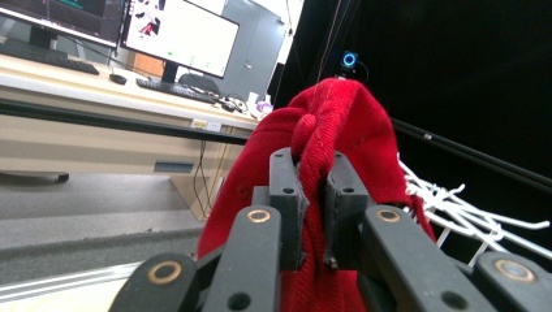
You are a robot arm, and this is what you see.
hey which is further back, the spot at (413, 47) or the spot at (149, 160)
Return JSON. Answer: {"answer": "spot at (149, 160)"}
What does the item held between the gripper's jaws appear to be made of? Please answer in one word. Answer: Fabric
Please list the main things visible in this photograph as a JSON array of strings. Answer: ["gripper", "red fabric item", "desk", "computer monitors", "keyboards", "computer mouse", "white rack-like object", "device with a glowing blue ring"]
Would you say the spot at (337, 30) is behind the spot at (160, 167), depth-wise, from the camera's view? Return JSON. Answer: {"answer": false}
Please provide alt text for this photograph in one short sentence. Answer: A dark robotic gripper holds a piece of red fabric in a room with a computer desk.
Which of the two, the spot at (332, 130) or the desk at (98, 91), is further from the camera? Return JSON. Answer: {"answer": "desk"}
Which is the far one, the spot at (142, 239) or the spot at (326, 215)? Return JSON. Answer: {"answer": "spot at (142, 239)"}
